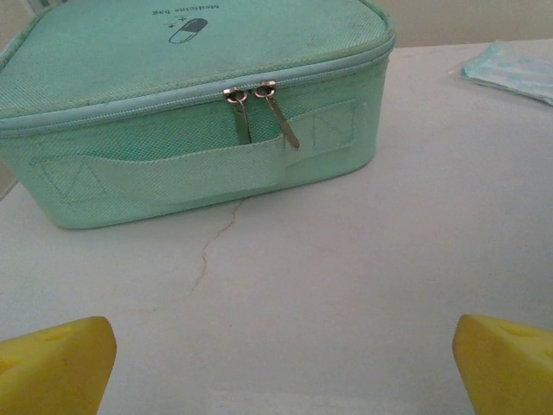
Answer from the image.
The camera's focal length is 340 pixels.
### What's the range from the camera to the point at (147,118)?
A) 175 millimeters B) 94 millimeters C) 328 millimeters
A) 175 millimeters

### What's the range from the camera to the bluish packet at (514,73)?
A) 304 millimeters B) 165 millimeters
A) 304 millimeters

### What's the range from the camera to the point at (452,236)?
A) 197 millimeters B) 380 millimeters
A) 197 millimeters

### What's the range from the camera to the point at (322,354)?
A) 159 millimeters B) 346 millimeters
A) 159 millimeters

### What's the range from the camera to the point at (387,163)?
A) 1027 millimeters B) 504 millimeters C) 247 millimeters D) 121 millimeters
C) 247 millimeters

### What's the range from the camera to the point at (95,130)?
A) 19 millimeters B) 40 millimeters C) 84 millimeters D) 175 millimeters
D) 175 millimeters

